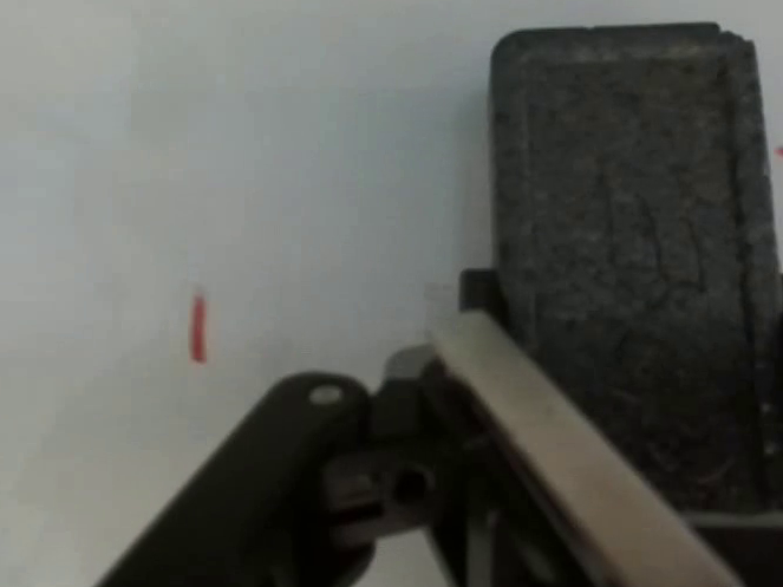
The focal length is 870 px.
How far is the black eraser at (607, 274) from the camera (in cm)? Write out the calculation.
Actual size ≈ 4.9 cm
Opposite edges: (501, 285), (777, 257)
Apparent size = √((777 - 501)² + (285 - 257)²) = 277 px
Depth = focal length × actual size / apparent size = 870 × 4.9 / 277 = 15.4 cm
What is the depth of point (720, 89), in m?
0.16
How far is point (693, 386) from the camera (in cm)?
14.6
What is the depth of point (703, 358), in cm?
14.8
